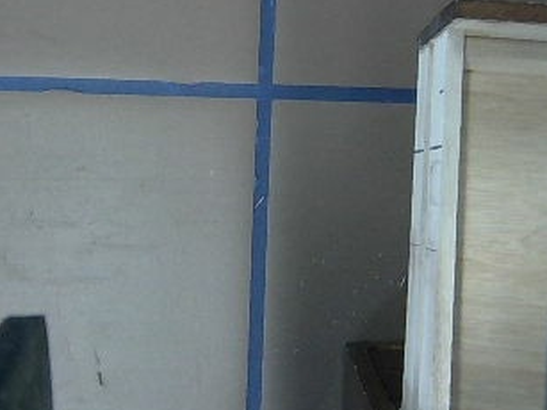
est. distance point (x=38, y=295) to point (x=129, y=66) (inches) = 6.4
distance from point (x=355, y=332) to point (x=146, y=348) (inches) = 5.4
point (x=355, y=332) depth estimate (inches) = 22.1
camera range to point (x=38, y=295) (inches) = 21.7
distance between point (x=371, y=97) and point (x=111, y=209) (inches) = 7.3
